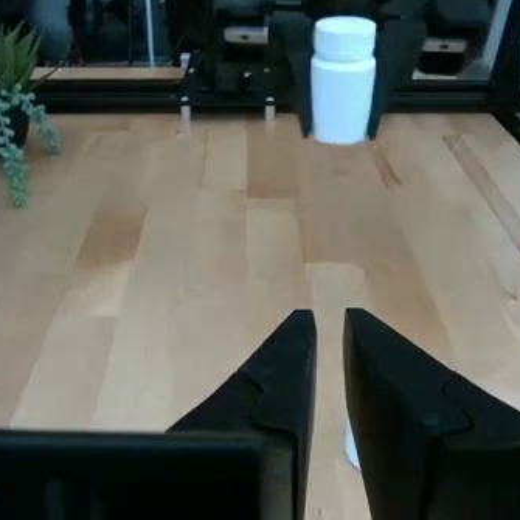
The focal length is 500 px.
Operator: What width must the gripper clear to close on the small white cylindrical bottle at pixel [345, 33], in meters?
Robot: about 0.038 m
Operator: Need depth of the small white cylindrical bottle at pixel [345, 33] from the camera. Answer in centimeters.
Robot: about 28.6 cm
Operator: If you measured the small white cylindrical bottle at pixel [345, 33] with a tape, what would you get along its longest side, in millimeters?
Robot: about 75 mm
